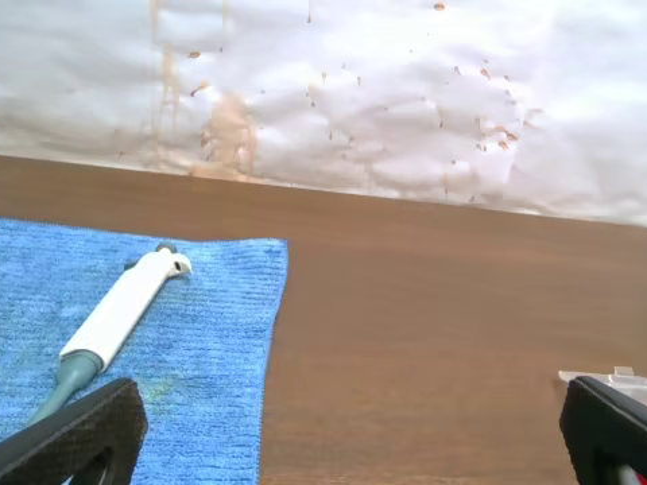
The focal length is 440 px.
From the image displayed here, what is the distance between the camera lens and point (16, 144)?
23.56 inches

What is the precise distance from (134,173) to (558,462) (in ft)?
1.879

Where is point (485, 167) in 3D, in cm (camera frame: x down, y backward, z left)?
(-10.5, -60.4, -22.9)

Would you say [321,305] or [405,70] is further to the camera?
[405,70]

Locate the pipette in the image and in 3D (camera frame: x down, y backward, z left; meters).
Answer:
[123,313], at (0.053, -0.331, 0.148)

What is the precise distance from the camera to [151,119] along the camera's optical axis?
58.0 cm

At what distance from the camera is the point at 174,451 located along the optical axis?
0.849 feet

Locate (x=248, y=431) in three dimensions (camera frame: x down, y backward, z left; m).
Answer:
(0.119, -0.275, 0.046)

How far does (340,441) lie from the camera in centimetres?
27.7

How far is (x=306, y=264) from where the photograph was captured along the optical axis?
1.476 feet

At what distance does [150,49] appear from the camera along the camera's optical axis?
54.2 centimetres

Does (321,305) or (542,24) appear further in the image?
(542,24)

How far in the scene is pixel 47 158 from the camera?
1.989 ft

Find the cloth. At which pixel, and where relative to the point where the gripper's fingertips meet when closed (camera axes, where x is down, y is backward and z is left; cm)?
(231, 364), offset (5.3, -22.5, 7.1)

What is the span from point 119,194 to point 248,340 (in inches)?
11.93

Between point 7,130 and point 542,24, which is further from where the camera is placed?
point 7,130

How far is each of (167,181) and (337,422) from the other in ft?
1.366

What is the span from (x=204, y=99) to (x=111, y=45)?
12.2 cm

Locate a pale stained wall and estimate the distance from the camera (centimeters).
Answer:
(352,94), 56.2 centimeters

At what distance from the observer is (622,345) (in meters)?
0.387
